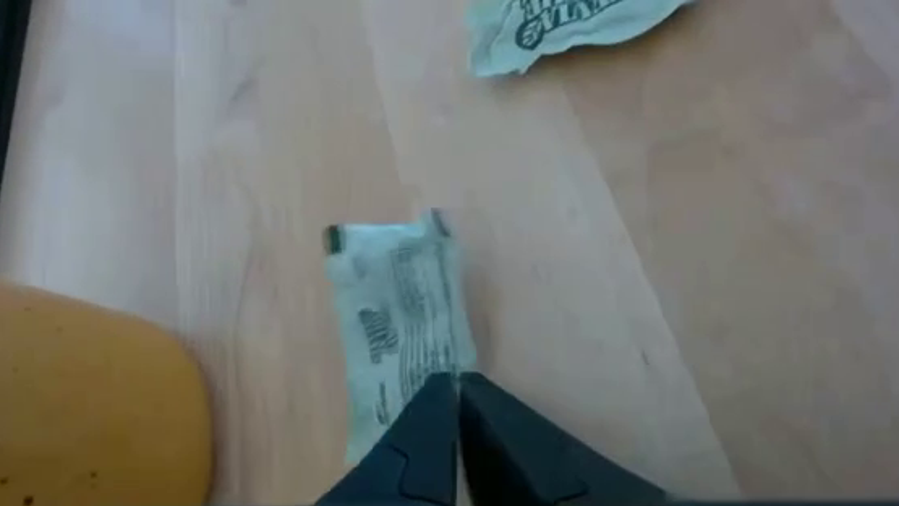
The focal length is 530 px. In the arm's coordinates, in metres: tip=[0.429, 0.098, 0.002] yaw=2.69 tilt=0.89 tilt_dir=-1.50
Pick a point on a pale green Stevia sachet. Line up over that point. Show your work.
Pale green Stevia sachet: pixel (522, 30)
Spot straight below the gripper: (472, 398)
Offset right in the picture ≈ 0.023 m
Offset up in the picture ≈ 0.092 m
Picture right, in the arm's axes = (cos(yaw), sin(yaw)) = (cos(2.69), sin(2.69)) = (-0.900, 0.436)
Picture up, in the arm's axes = (-sin(yaw), cos(yaw)) = (-0.436, -0.900)
Move = offset right · picture right + offset up · picture up = 0.023 · (-0.900, 0.436) + 0.092 · (-0.436, -0.900) = (-0.061, -0.073) m
Target = tip + move = (0.429, 0.098) + (-0.061, -0.073) = (0.368, 0.025) m
Distance to move = √((-0.061)² + (-0.073)²) = 0.095 m
Lined up already (within 0.02 m)? 0.095 ≥ 0.02, so no
